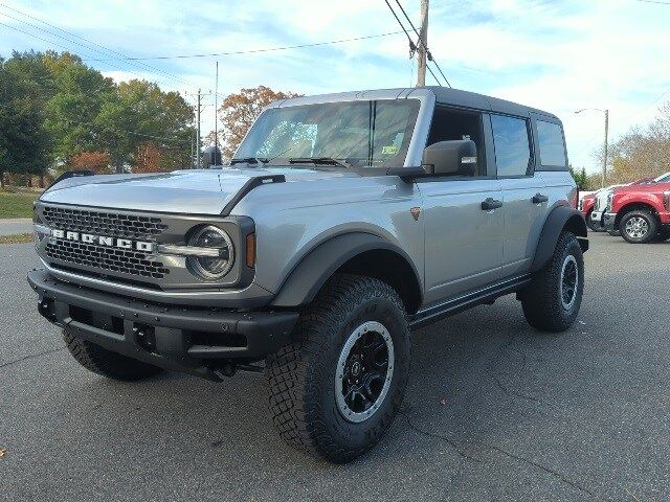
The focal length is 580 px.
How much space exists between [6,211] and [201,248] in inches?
900

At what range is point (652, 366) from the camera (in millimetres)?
4316

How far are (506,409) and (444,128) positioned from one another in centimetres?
186

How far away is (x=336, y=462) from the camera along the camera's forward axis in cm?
279

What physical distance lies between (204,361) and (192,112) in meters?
75.8

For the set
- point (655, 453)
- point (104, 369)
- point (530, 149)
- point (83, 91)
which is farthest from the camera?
point (83, 91)

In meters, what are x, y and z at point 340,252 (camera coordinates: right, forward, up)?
(0.03, 2.72, -0.01)

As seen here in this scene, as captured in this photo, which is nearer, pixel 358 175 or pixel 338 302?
pixel 338 302

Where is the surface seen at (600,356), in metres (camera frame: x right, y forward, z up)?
(2.07, 4.55, -0.82)

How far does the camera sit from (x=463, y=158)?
3174 millimetres

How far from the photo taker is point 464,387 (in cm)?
386

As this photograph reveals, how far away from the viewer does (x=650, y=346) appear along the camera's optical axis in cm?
484

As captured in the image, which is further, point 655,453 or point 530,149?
point 530,149

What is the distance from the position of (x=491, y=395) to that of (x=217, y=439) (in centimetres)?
174

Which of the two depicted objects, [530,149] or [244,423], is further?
[530,149]

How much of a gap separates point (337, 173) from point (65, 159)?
237 ft

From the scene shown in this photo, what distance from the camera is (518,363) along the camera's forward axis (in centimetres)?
437

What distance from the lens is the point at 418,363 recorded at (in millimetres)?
4348

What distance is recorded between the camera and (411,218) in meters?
3.31

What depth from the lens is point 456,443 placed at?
3.04 metres

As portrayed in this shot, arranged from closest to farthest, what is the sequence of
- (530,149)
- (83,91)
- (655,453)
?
(655,453)
(530,149)
(83,91)

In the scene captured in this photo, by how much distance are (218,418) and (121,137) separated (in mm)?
70437

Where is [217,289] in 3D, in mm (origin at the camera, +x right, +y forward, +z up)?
(-498, 2467, -162)
